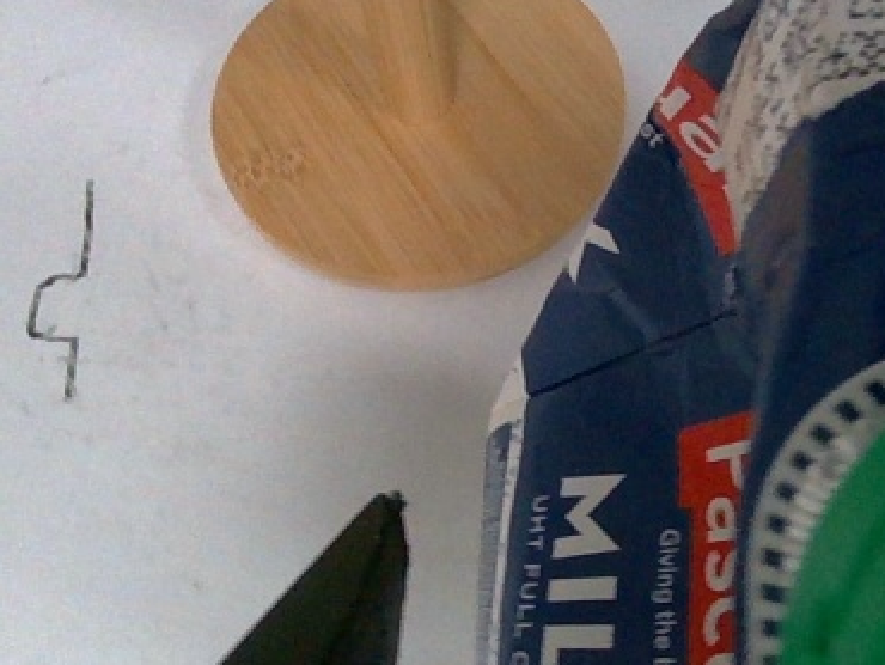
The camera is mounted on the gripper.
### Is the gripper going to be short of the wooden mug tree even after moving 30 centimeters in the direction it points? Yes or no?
no

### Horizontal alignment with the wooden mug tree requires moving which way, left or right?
Left, I think.

